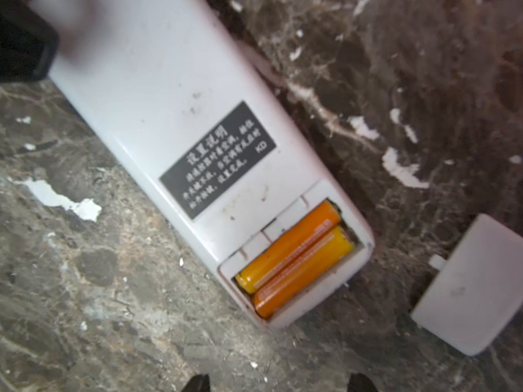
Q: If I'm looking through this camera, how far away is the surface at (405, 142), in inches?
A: The depth is 4.5 in.
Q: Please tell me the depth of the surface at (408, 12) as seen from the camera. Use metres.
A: Roughly 0.110 m from the viewpoint.
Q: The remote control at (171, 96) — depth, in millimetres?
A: Approximately 100 mm.
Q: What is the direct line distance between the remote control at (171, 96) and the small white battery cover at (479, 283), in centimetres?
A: They're about 13.1 cm apart.
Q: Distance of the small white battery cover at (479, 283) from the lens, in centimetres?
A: It's about 11.2 cm away.
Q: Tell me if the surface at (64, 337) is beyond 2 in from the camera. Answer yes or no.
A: yes
